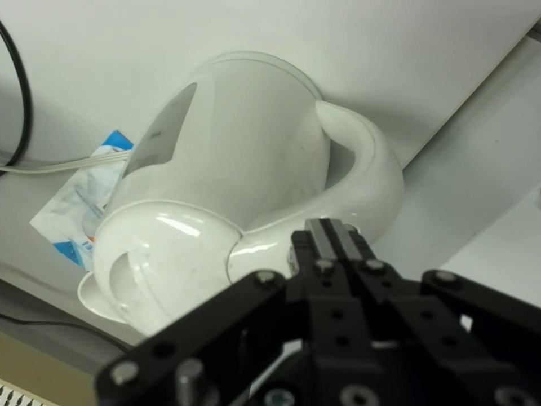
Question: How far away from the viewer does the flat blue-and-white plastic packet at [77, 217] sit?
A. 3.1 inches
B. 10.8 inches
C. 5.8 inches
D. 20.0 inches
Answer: D

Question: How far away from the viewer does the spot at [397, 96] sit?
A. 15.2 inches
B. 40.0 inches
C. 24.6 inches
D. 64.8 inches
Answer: A

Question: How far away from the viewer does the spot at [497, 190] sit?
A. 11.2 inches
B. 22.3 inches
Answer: A

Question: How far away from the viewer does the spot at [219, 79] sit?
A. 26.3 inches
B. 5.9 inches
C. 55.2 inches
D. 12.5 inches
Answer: D

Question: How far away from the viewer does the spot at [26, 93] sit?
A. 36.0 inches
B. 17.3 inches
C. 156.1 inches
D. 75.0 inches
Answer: B

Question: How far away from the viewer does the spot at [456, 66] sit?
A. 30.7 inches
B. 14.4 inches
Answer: B

